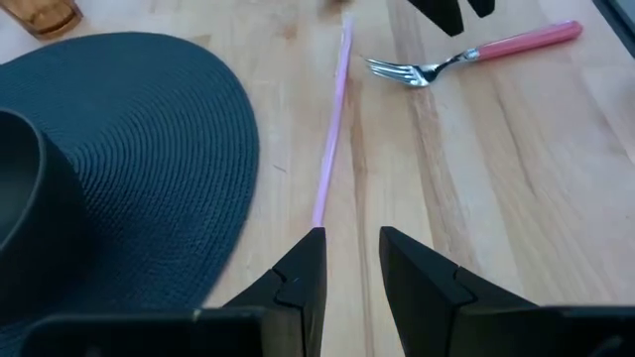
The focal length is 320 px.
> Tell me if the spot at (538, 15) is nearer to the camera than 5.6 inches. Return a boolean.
false
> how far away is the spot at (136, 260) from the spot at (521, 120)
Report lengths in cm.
~30.1 centimetres
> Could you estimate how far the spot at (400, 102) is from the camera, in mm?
~267 millimetres
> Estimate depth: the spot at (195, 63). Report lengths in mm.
~316 millimetres
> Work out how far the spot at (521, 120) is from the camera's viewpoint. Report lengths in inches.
~9.7 inches
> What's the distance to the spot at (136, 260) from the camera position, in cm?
~22.1 centimetres
